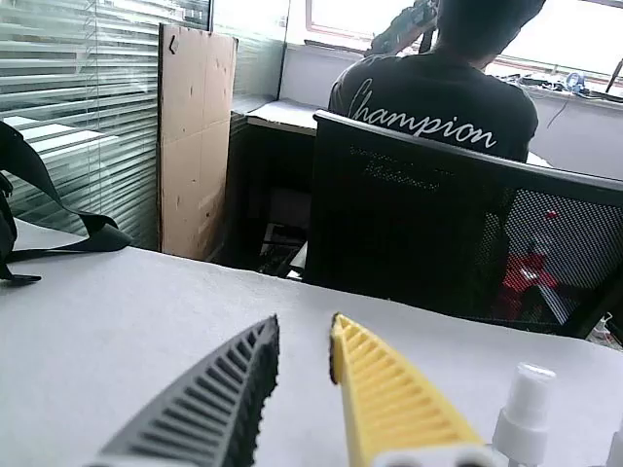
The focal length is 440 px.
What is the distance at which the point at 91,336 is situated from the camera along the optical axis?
1.274 feet

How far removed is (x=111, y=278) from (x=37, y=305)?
2.87 inches

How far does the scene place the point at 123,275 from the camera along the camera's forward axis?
0.480 meters

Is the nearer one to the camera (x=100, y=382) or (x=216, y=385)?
(x=216, y=385)

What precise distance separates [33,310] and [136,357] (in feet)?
0.405

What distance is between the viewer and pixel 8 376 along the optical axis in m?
0.339

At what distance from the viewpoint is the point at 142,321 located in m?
0.413

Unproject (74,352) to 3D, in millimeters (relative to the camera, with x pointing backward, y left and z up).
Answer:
(-368, 199, -98)

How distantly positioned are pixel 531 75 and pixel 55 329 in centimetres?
226.3

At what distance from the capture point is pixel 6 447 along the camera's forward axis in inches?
11.21

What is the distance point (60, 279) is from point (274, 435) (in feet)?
0.961

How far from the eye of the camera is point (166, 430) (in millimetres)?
82

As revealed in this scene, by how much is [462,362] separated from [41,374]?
14.17 inches

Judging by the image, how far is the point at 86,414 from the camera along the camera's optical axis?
315 mm

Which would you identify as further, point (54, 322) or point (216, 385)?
point (54, 322)

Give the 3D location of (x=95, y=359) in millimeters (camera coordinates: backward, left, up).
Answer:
(-364, 179, -103)

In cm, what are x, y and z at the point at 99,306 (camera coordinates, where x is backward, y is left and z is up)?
(-42.7, 20.7, -7.0)

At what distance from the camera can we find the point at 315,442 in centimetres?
31.5

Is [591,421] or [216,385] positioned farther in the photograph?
[591,421]

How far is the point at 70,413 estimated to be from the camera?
1.030 feet

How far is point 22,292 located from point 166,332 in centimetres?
15.9
